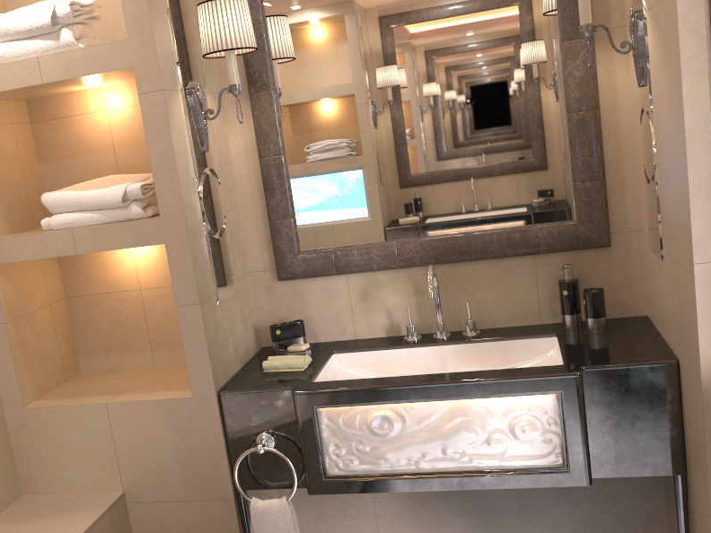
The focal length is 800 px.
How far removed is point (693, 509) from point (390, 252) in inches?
46.8

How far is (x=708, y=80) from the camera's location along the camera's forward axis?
1.81 m

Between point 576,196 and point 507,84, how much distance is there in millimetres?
420

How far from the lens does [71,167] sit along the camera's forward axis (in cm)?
279

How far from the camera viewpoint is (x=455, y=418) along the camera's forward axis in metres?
2.30

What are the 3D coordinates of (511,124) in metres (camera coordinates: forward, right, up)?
(2.60, 0.50, 0.46)

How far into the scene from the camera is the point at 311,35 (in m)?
2.66

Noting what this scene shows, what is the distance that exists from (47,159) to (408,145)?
4.21 feet

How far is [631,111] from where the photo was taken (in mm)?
2549

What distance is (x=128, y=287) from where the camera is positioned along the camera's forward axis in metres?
2.84

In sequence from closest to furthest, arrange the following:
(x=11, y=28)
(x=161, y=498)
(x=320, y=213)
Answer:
(x=11, y=28), (x=161, y=498), (x=320, y=213)

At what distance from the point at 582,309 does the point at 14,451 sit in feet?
6.43

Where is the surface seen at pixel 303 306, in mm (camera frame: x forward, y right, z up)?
(2861, -187, -144)

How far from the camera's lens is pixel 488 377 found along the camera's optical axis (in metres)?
2.24

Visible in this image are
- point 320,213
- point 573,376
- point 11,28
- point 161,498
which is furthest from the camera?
point 320,213

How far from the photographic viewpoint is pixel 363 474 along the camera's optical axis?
2.38 metres

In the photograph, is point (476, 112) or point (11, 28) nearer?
point (11, 28)

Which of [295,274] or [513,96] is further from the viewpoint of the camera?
[295,274]

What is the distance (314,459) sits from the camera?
7.78 feet

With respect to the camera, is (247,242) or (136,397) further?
(247,242)

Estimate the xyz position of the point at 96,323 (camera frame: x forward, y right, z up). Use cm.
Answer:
(289, -95, -21)

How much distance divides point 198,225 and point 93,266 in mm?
627

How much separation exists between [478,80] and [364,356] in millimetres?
985
